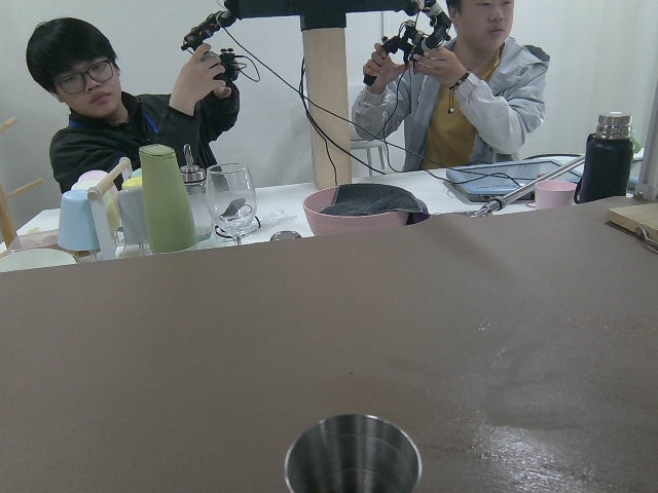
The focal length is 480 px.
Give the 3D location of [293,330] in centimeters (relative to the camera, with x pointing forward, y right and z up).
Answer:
(46.0, -3.5, -7.8)

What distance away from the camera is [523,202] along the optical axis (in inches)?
40.30

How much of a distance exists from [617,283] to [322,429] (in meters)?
0.448

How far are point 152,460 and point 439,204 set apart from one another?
89.9 centimetres

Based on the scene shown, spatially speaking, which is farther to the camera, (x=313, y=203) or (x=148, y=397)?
(x=313, y=203)

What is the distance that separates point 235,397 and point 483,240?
1.305 ft

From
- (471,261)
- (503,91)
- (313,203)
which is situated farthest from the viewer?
(503,91)

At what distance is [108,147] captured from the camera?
1.248 meters

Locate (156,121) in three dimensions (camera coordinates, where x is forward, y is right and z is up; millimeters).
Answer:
(1347, -487, 360)

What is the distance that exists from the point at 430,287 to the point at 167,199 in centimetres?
39.1

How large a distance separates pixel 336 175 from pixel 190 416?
97.2 cm

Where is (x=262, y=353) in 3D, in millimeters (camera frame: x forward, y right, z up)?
(427, -60, -93)

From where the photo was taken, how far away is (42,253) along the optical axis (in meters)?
0.774

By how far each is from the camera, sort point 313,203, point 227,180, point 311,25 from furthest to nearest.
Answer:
1. point 311,25
2. point 313,203
3. point 227,180

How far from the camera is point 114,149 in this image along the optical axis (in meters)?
1.239

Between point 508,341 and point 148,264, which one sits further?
point 148,264

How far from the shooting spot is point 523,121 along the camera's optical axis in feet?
4.604

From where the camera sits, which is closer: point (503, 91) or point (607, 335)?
point (607, 335)

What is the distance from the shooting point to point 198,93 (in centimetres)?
118.7

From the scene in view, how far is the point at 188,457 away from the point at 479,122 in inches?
50.11

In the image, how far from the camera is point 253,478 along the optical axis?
0.303m

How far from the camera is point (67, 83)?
1.141 metres

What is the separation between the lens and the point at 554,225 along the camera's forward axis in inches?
26.39
